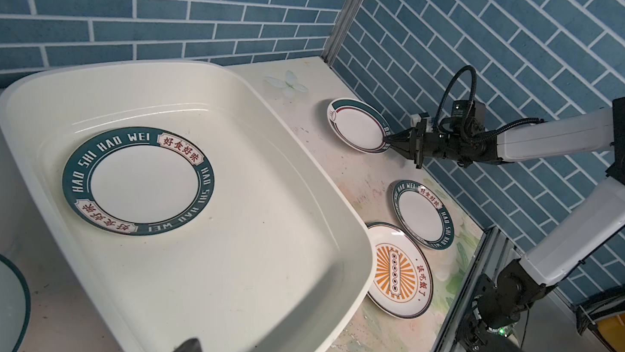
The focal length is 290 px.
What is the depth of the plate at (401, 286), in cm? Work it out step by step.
Physical span ≈ 16.7 cm
Edge pixels: (400, 228), (400, 317)
Apparent span = 317 - 228 = 89 px
Distance = focal length * physical span / apparent span = 290 * 16.7 / 89 = 54.4 cm
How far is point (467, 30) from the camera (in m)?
0.730
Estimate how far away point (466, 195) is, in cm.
86.9
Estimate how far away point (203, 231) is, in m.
0.420
